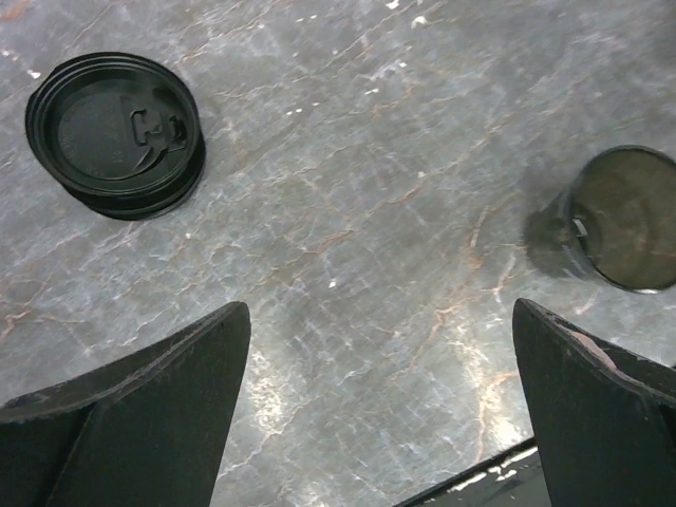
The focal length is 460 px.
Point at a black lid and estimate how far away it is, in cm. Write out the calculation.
Position in the image: (115, 137)
Edges: (65, 189), (176, 77)
Span in pixels = √((176 − 65)² + (189 − 77)²) = 158 px
Physical span ≈ 9.3 cm
Depth = focal length × physical span / span in pixels = 460 × 9.3 / 158 = 27.1 cm
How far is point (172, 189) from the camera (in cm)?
28.6
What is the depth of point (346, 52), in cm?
35.3
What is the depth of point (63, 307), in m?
0.304
